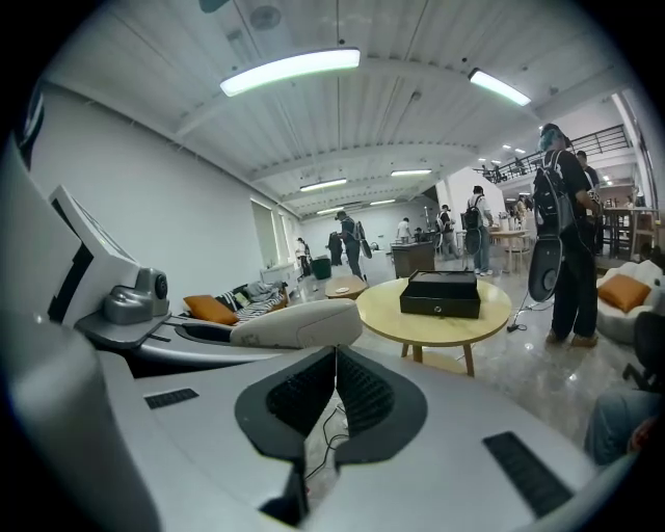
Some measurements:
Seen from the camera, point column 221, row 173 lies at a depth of 228.5 cm.
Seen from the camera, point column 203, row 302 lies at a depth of 147.4 cm.
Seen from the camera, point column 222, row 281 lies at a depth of 215.7 cm.
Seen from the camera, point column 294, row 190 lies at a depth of 439.6 cm.
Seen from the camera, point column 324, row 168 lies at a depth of 342.4 cm.
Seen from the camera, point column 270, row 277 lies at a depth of 318.8 cm.
